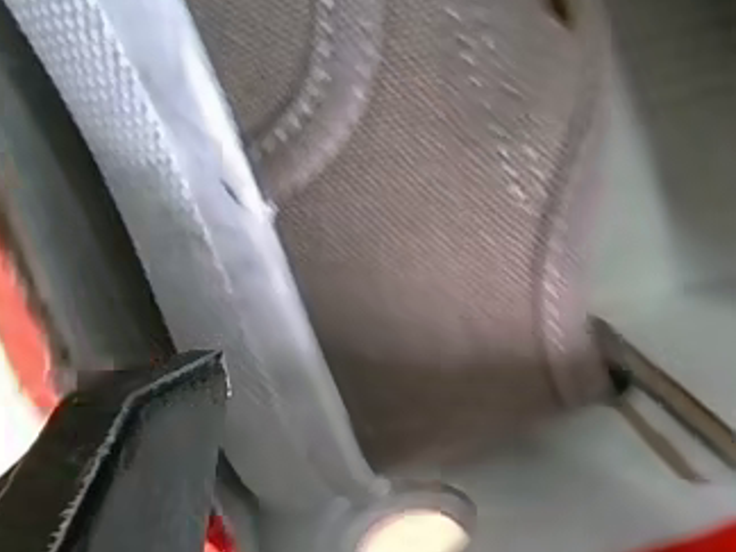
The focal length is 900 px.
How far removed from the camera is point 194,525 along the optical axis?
90mm

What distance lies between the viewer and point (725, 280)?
16.8 cm

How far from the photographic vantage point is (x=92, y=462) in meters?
0.07

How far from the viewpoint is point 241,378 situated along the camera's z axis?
4.25 inches

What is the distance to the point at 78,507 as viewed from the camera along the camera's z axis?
0.07 metres

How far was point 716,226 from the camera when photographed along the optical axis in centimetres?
16.4

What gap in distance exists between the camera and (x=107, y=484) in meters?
0.07

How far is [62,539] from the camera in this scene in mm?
64
